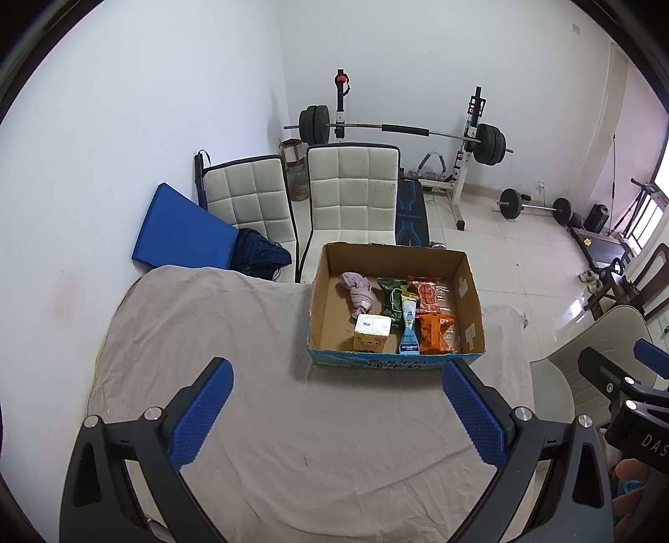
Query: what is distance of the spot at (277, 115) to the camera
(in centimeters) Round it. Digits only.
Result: 165
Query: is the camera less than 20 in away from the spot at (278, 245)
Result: no
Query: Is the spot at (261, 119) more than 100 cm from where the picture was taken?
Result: yes
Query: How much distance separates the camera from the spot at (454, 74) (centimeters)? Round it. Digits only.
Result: 134
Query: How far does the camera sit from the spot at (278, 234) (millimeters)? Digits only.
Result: 1185
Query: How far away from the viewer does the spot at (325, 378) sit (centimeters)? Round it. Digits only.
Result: 49
